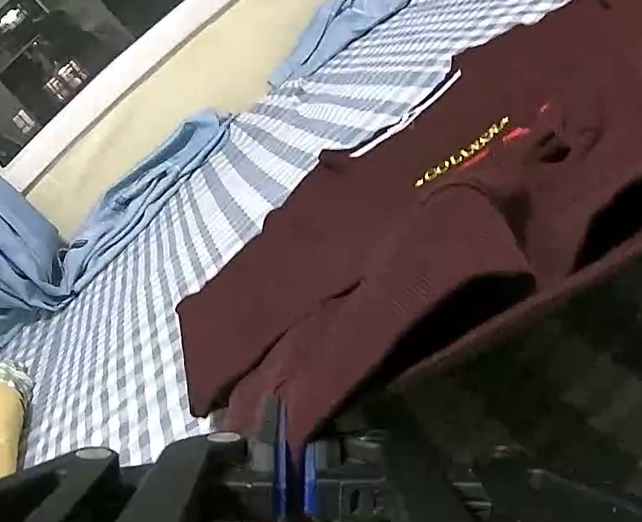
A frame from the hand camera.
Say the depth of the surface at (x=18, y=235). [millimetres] 1164
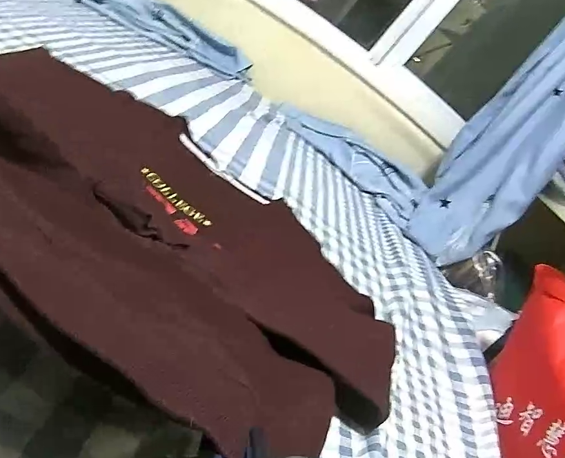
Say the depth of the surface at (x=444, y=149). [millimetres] 1491
